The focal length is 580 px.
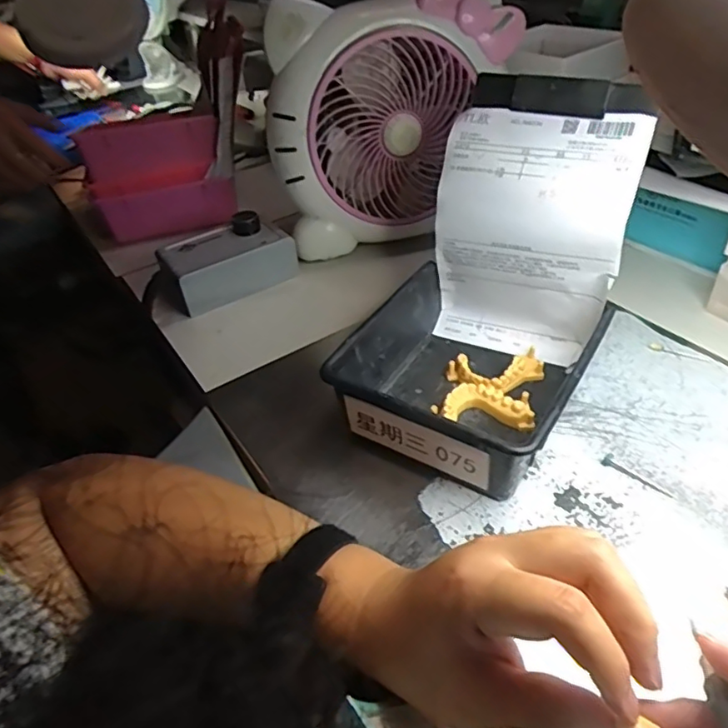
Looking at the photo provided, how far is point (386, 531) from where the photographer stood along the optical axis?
0.381 meters

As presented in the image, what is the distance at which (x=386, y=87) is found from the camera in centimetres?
61.0

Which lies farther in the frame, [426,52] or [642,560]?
[426,52]

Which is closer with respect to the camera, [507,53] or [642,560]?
[642,560]

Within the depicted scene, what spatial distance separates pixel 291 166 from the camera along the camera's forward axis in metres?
0.597

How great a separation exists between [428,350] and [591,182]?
19.3 centimetres

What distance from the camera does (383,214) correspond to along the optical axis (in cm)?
65.1

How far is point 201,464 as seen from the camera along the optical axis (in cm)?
49.9

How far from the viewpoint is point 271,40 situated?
551mm

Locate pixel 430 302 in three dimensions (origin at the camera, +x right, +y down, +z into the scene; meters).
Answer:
(0.060, -0.056, 0.524)

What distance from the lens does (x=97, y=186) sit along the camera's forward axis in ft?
2.086

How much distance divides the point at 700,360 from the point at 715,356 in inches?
0.96

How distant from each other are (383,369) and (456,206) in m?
0.147

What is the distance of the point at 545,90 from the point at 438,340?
0.221 metres

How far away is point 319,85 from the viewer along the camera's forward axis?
55.7cm

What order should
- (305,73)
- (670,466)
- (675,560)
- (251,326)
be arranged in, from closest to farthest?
(675,560) → (670,466) → (305,73) → (251,326)

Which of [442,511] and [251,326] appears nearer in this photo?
[442,511]

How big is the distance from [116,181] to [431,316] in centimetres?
39.3

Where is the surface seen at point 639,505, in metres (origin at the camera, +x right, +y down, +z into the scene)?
(0.184, 0.094, 0.384)

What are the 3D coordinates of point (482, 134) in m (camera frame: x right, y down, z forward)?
(0.094, -0.183, 0.459)

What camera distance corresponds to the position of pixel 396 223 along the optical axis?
65.8 cm

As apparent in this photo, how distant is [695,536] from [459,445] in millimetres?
156

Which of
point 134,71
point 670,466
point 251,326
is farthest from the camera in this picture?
point 134,71
